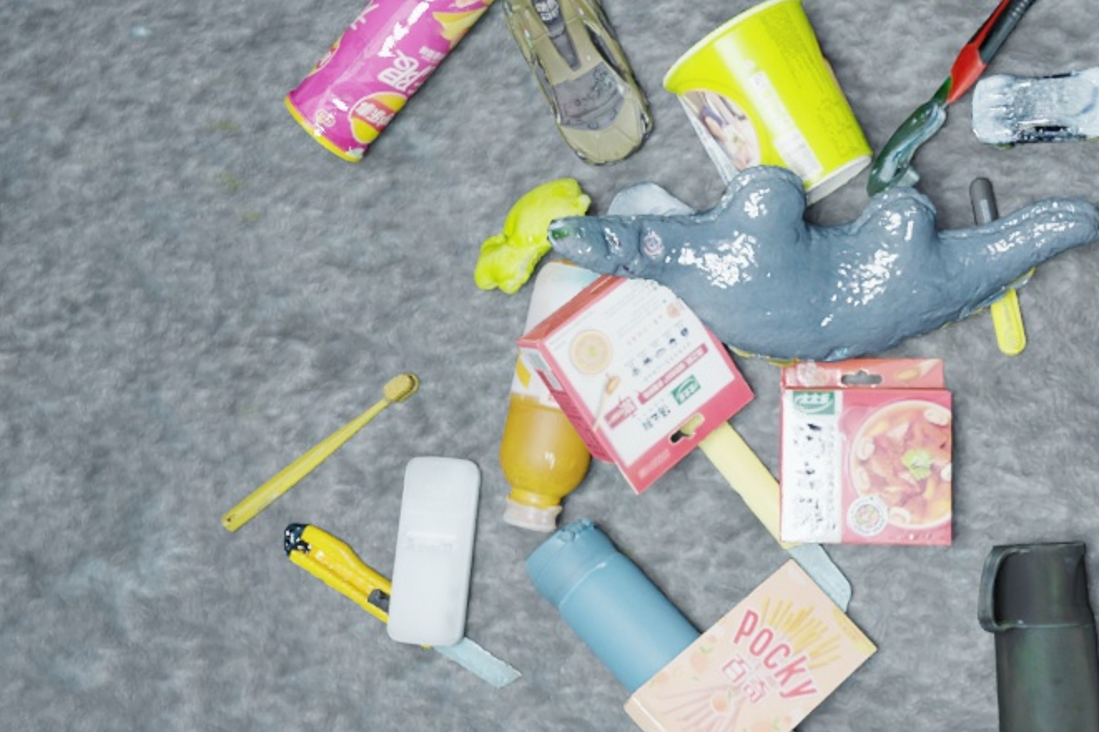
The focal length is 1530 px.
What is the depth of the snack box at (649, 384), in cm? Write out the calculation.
Edges: (576, 293), (697, 446)
Real size parallel to the image plane ~ 13.3 cm
Size in the image = sqrt((697 - 576)**2 + (446 - 293)**2) = 195 px
Distance = focal length * real size / size in the image = 1530 * 13.3 / 195 = 104.4 cm
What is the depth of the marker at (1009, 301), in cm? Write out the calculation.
Edges: (977, 177), (1014, 356)
Real size parallel to the image plane ~ 12.4 cm
Size in the image = sqrt((1014 - 977)**2 + (356 - 177)**2) = 183 px
Distance = focal length * real size / size in the image = 1530 * 12.4 / 183 = 103.7 cm
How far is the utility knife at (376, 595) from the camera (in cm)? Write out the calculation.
Edges: (285, 529), (514, 682)
Real size parallel to the image plane ~ 20.2 cm
Size in the image = sqrt((514 - 285)**2 + (682 - 529)**2) = 275 px
Distance = focal length * real size / size in the image = 1530 * 20.2 / 275 = 112.4 cm
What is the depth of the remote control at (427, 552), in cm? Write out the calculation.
Edges: (444, 456), (423, 646)
Real size parallel to the image plane ~ 13.9 cm
Size in the image = sqrt((444 - 423)**2 + (646 - 456)**2) = 191 px
Distance = focal length * real size / size in the image = 1530 * 13.9 / 191 = 111.3 cm
